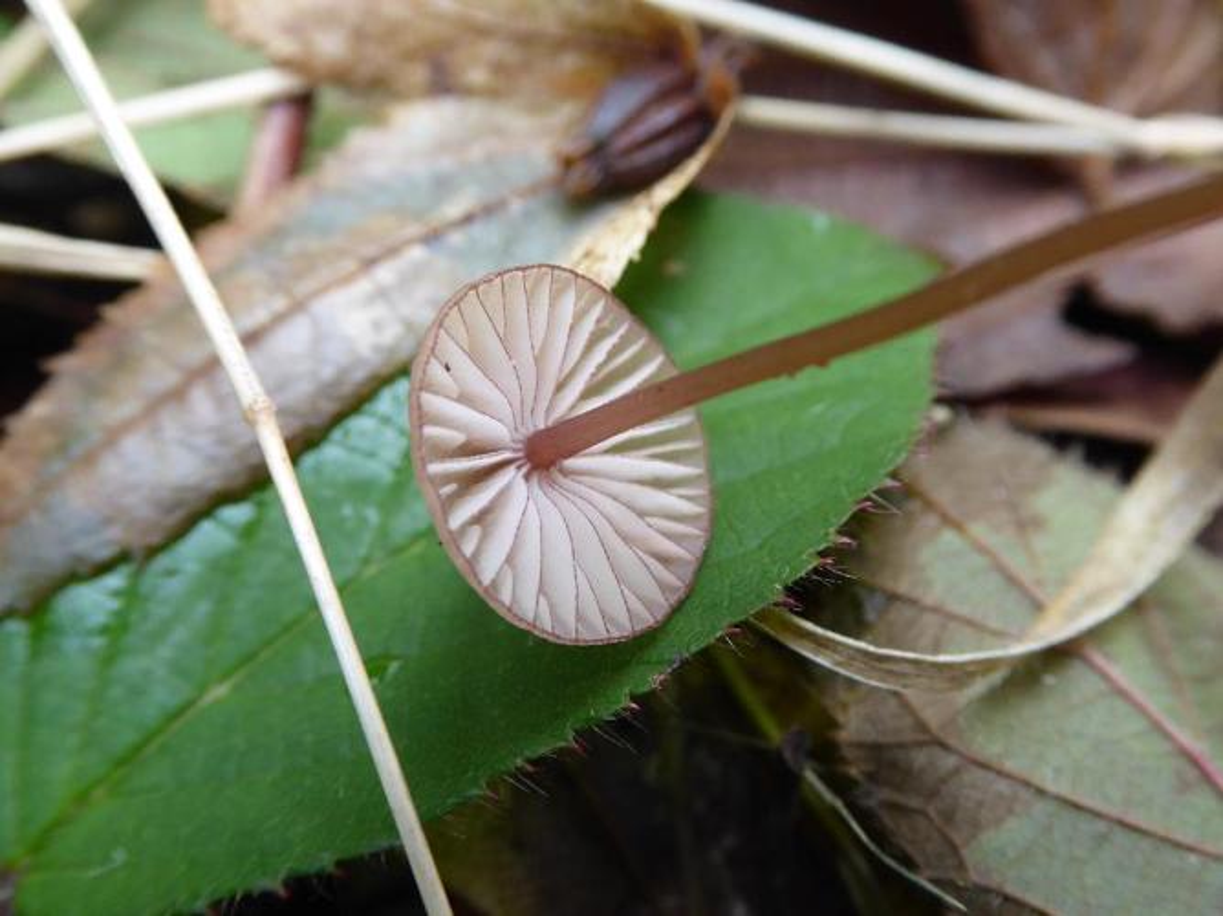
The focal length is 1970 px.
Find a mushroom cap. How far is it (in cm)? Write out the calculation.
Position in the image: (575, 506)
Opposite edges: (484, 279), (627, 638)
Size in the image = √((627 - 484)² + (638 - 279)²) = 386 px
Actual size ≈ 1.5 cm
Distance from the camera = focal length · actual size / size in the image = 1970 · 1.5 / 386 = 7.7 cm
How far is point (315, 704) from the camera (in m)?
0.08
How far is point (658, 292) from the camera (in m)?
0.09
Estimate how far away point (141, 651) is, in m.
0.08
